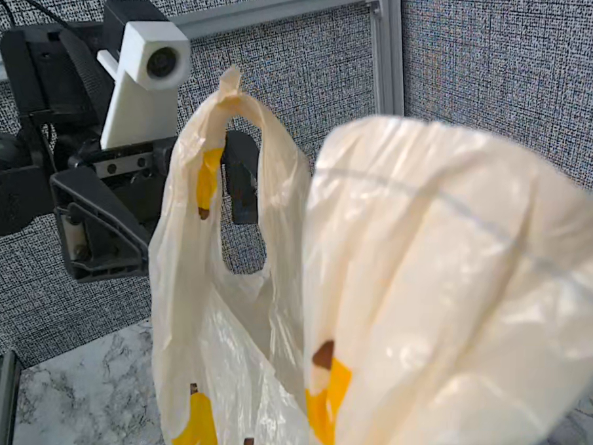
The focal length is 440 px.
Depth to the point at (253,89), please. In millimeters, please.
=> Roughly 752 millimeters from the viewpoint.
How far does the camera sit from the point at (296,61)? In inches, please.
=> Around 30.0 inches.
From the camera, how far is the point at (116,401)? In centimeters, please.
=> Approximately 62.5 centimeters.
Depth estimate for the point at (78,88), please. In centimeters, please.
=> Roughly 31.9 centimeters from the viewpoint.
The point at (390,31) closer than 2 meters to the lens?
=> Yes
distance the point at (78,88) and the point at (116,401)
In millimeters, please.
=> Roughly 451 millimeters.
